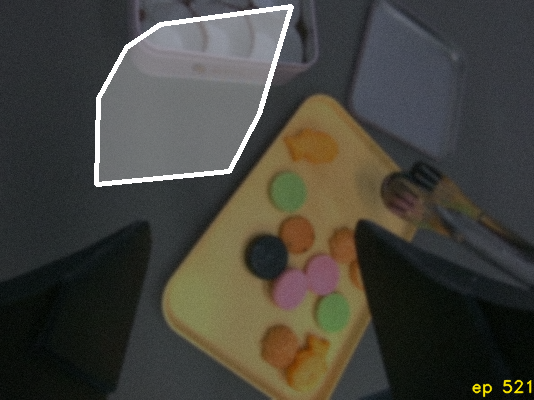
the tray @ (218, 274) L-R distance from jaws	left 3.3 cm
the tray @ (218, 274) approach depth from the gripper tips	7.6 cm
